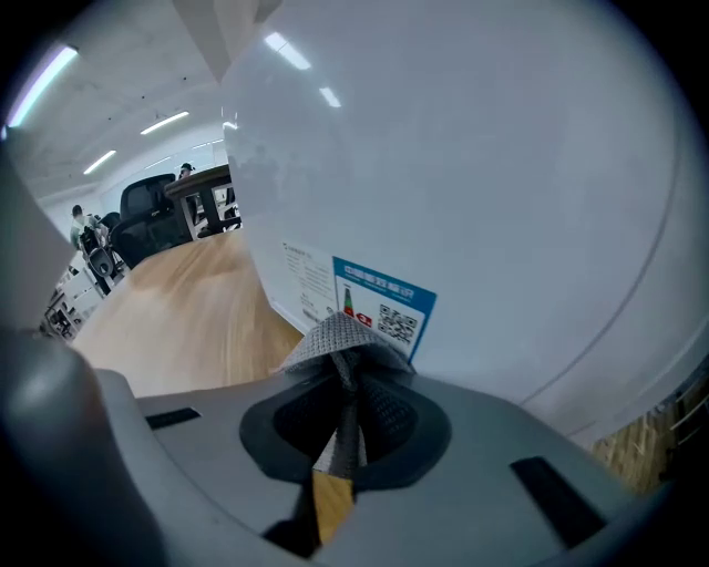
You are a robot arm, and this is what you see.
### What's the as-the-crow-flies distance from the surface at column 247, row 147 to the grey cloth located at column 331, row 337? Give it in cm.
14.1 cm

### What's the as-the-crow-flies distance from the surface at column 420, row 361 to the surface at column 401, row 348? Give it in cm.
1.4 cm

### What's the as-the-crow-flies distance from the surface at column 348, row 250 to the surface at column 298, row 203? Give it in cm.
3.8 cm

